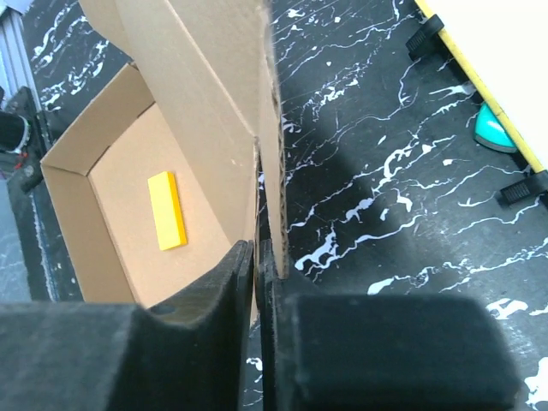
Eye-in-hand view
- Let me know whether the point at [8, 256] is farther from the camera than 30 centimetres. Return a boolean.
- true
